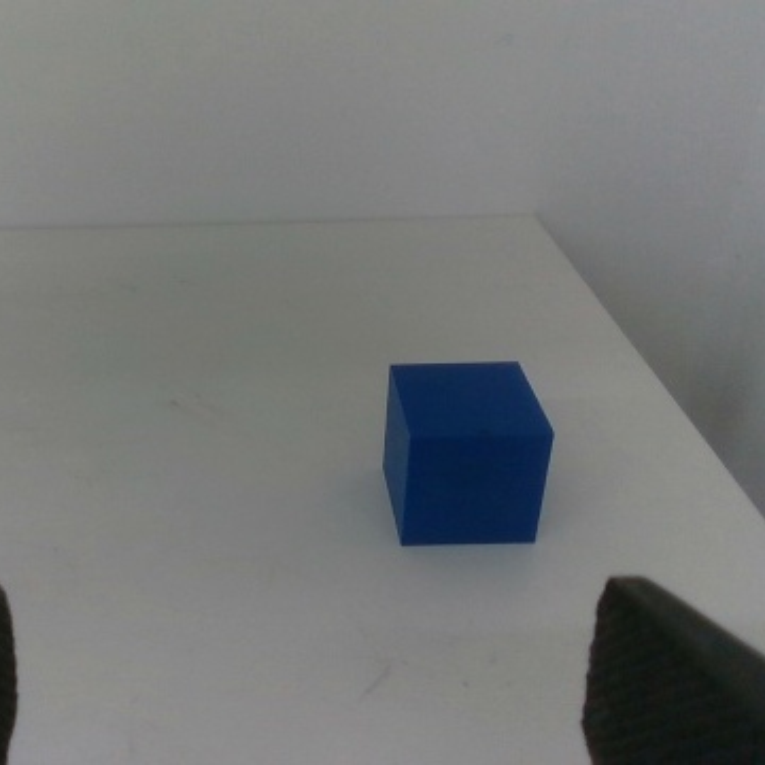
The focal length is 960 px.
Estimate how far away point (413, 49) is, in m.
0.588
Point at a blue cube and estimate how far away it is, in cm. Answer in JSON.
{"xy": [470, 432], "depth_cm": 34.1}
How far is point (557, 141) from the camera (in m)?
0.621
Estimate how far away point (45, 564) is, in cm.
36.0
